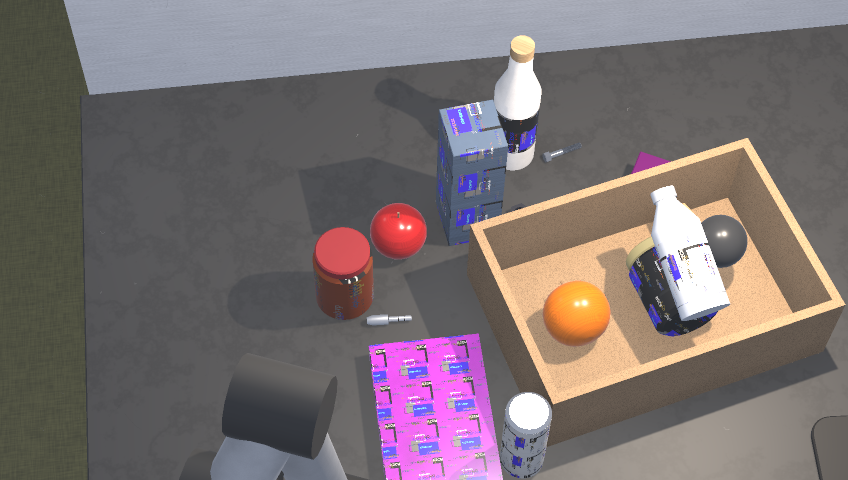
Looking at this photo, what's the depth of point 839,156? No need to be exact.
2.2 m
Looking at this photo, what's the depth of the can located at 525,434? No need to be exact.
1.8 m
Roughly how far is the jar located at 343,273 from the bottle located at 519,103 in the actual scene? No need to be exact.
0.3 m
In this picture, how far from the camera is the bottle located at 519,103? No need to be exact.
2.0 m
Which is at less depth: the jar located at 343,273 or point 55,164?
the jar located at 343,273
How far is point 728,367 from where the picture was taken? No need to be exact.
2.0 m
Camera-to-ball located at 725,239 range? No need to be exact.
2.0 m
